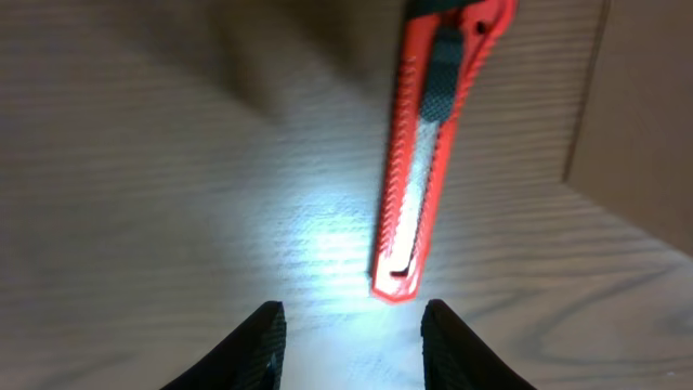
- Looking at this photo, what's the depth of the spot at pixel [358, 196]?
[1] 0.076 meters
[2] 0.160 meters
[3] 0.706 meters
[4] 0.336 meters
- 2
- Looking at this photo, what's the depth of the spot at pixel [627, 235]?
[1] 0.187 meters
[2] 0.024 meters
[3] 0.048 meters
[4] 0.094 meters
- 1
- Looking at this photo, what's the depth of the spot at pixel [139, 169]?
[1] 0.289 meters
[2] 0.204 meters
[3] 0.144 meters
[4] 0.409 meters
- 3
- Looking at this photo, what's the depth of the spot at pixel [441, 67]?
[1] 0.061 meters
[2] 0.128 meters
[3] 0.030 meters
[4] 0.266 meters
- 2
